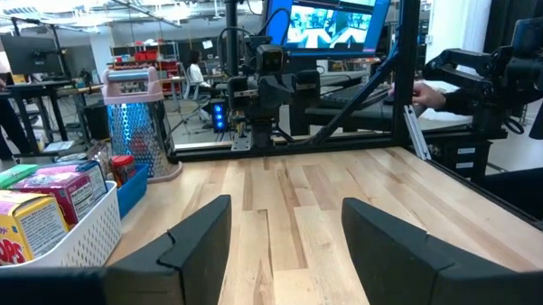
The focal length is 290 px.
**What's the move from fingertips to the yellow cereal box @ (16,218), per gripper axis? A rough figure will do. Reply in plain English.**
The yellow cereal box @ (16,218) is 24cm to the left, 9cm down and 13cm forward.

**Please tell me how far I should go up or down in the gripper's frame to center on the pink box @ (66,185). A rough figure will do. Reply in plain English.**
The up/down move of the end effector in its own frame that lines it up with the pink box @ (66,185) is 8cm down.

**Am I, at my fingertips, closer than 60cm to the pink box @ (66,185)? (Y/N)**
Y.

